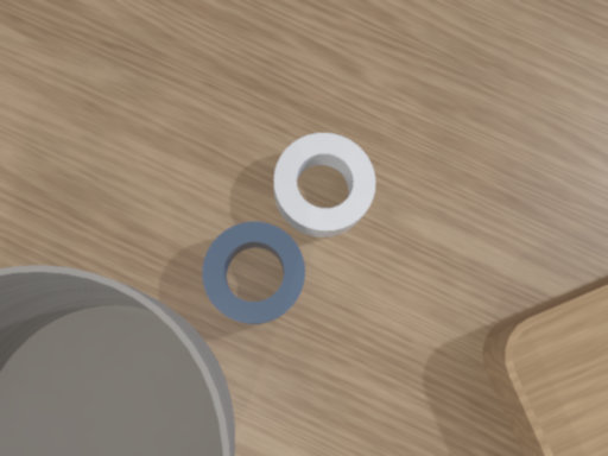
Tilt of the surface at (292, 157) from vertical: 90 degrees
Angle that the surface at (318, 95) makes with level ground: 0 degrees
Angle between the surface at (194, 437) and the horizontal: 0 degrees
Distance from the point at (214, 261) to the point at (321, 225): 6 centimetres
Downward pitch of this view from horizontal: 77 degrees
